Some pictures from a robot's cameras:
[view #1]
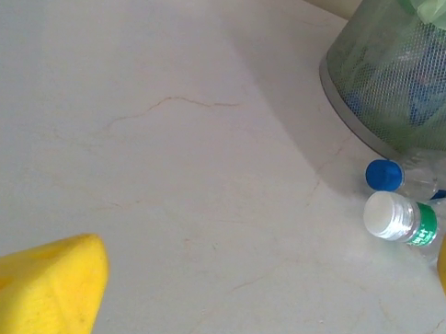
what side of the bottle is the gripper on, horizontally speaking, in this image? left
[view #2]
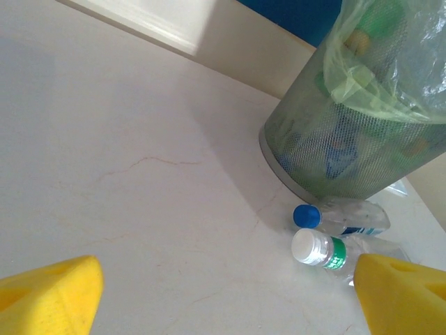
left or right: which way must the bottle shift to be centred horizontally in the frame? left
